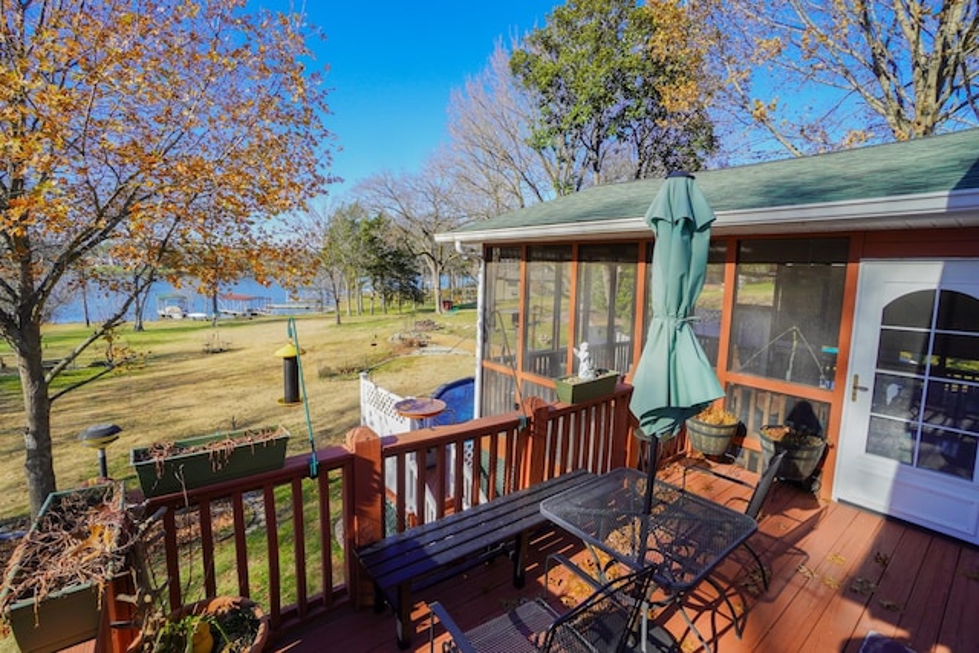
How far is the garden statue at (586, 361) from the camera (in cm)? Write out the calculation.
Edges: (583, 341), (587, 380)
Physical size ≈ 34.7 cm
Size in pixels = √((587 - 583)² + (380 - 341)²) = 39 px
Focal length ≈ 450 px
Distance = focal length × physical size / size in pixels = 450 × 34.7 / 39 = 400.4 cm
